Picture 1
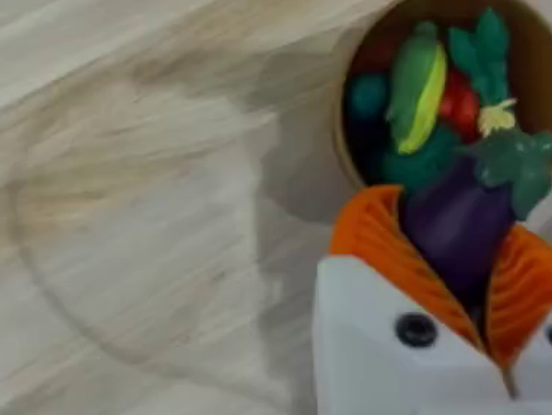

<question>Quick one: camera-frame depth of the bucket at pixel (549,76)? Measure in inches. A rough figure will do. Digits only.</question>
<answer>13</answer>
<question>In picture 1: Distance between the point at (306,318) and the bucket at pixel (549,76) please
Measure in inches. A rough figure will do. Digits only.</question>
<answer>9</answer>
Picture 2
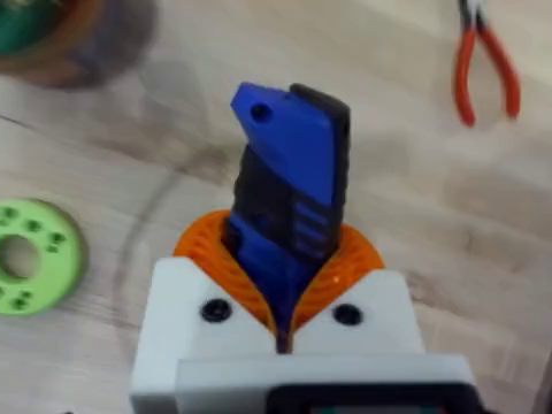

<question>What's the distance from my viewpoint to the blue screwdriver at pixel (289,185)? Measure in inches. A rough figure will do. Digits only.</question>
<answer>6</answer>
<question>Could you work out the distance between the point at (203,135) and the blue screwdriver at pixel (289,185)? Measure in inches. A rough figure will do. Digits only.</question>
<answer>8</answer>
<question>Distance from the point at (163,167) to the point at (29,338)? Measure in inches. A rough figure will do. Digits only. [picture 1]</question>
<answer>6</answer>
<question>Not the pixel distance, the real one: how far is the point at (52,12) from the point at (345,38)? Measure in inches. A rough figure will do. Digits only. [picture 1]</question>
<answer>8</answer>
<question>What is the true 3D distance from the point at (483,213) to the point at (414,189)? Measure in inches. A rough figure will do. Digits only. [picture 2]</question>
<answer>3</answer>
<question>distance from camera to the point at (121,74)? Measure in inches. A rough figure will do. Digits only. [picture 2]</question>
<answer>13</answer>
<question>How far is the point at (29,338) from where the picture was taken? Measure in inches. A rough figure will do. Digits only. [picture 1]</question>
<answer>15</answer>
